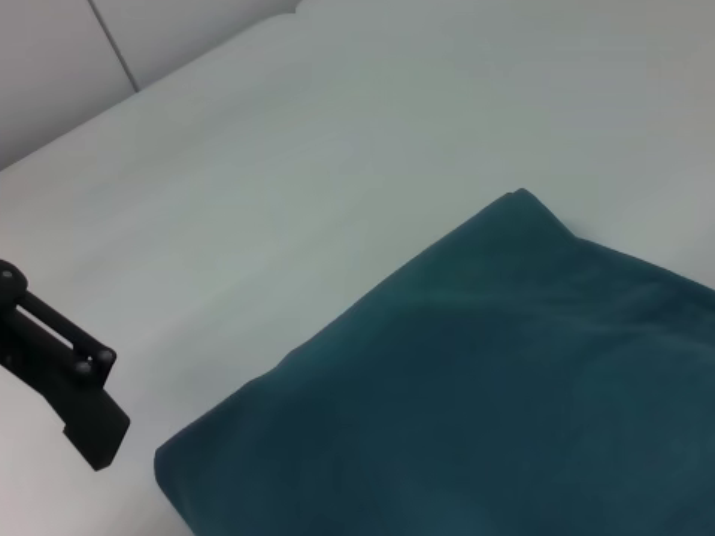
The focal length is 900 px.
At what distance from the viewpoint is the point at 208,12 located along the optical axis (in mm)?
813

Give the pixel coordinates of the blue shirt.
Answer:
(554, 442)

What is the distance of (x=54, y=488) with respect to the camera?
0.442 m

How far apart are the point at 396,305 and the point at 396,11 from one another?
36.8cm

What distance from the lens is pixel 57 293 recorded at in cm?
58.1

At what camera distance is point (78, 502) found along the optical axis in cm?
43.0

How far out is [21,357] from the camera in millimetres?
302

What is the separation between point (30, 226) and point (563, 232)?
398 millimetres

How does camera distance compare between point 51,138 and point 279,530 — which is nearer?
point 279,530

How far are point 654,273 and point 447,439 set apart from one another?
12.6 cm

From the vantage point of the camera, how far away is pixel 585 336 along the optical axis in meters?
0.403

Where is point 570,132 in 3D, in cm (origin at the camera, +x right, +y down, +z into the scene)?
(12.5, -8.0, 52.7)

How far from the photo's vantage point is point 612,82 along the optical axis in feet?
1.812

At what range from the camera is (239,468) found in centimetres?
41.2

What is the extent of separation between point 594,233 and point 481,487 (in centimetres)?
15.5

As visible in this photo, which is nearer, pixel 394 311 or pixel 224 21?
pixel 394 311

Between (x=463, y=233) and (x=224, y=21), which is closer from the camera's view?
(x=463, y=233)

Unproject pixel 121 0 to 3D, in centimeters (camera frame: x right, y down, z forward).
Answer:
(-20.0, -22.7, 77.2)
